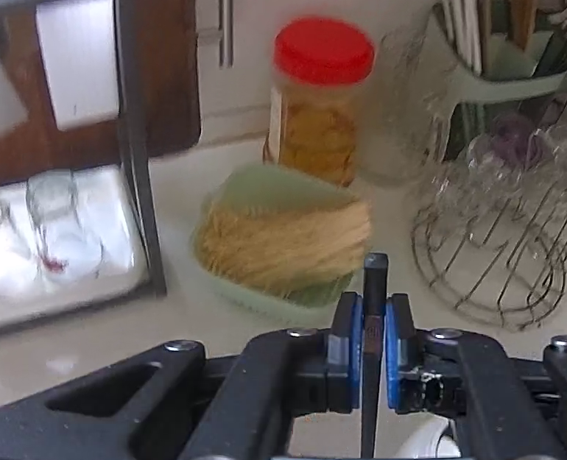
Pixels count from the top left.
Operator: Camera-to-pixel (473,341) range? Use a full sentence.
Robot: Looking through the camera, pixel (473,341) is about 10.0 cm away.
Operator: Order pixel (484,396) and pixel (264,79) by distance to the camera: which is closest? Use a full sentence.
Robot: The nearer to the camera, of pixel (484,396) and pixel (264,79), is pixel (484,396).
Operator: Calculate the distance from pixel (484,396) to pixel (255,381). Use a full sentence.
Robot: Pixel (484,396) and pixel (255,381) sit about 3.6 cm from each other.
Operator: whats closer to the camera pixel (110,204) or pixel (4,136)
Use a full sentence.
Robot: Comparing pixel (110,204) with pixel (4,136), the nearer to the camera is pixel (4,136).
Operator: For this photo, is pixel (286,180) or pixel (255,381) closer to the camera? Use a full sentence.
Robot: Comparing pixel (286,180) with pixel (255,381), the nearer to the camera is pixel (255,381).
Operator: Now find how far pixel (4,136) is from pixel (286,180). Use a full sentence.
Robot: From pixel (286,180) to pixel (4,136) it is 25.1 cm.
